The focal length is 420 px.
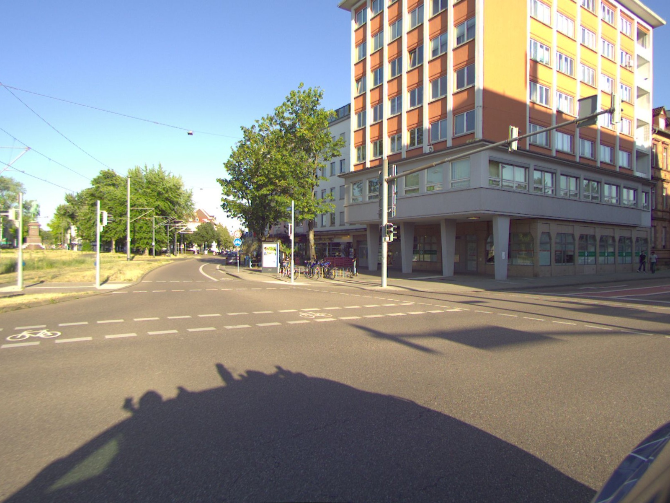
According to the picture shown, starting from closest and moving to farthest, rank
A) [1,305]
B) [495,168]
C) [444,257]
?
[1,305], [495,168], [444,257]

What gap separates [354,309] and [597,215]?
30.2 m

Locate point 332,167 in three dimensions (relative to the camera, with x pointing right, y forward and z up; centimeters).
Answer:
(-42, 5328, 1035)

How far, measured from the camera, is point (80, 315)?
8955 mm

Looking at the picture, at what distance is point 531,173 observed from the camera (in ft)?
93.0

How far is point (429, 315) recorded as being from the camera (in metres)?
10.1

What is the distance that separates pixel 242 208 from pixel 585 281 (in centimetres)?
2802

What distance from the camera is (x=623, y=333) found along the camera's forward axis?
27.1ft

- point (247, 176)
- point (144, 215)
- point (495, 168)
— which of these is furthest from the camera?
point (144, 215)

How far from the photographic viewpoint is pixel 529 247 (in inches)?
1212

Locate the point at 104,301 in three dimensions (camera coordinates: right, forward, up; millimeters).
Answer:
(-6793, 11831, -1414)

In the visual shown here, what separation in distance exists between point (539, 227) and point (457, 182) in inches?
285

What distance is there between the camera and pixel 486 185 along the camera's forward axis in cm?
2546

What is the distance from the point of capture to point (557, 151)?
30.6m

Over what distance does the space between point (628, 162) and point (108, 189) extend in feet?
238

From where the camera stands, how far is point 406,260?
111ft

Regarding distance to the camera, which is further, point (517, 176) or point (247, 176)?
point (247, 176)

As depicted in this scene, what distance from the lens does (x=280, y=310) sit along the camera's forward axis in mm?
10597

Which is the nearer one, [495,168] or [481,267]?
[495,168]

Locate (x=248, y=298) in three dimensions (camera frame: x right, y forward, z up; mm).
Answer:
(-2855, 13432, -1464)

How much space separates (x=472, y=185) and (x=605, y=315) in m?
16.0

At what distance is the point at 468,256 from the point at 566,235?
22.5 feet

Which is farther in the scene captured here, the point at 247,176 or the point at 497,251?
the point at 247,176
